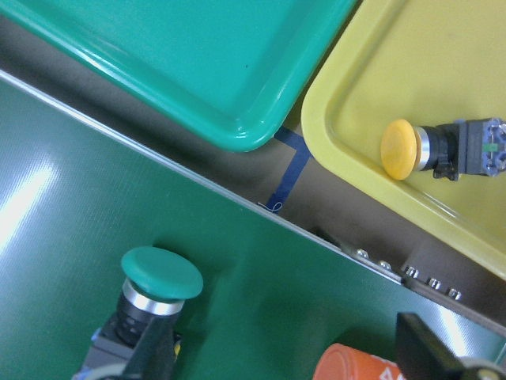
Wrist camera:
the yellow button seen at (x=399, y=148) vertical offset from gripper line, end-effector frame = up by 0.08 m
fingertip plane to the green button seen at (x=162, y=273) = 0.01 m
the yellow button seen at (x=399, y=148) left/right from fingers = right by 0.08 m
